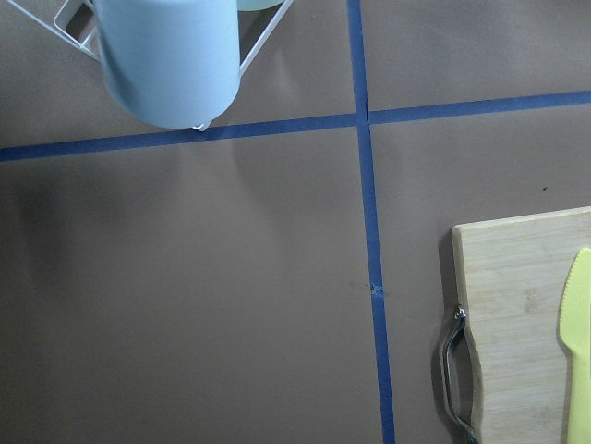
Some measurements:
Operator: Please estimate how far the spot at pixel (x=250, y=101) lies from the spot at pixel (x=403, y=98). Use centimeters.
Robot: 11.6 centimeters
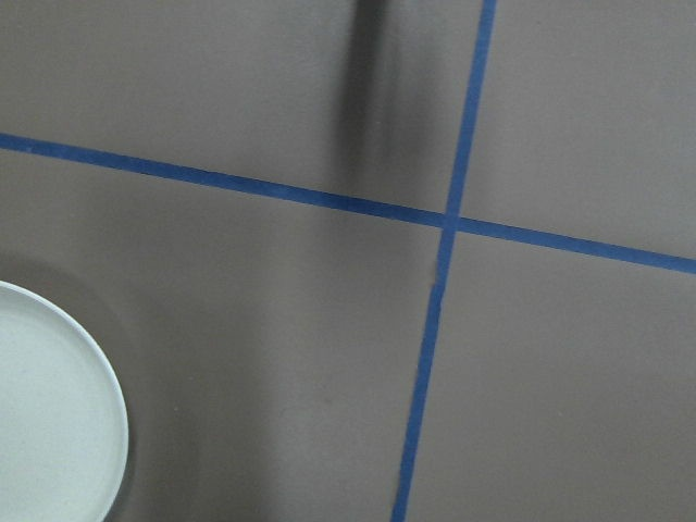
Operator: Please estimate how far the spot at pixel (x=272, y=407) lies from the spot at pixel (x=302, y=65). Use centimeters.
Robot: 23.6 centimeters
